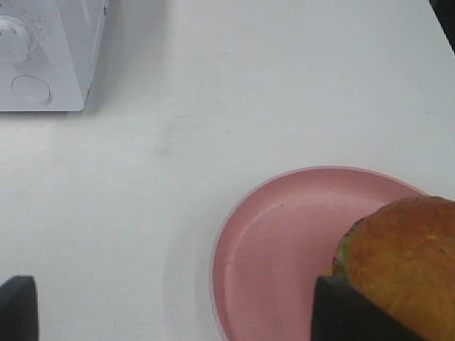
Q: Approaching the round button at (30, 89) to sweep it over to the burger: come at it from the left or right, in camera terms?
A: left
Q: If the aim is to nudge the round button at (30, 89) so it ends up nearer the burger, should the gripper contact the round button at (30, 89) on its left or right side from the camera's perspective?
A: left
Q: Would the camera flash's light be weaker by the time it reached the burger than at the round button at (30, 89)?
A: no
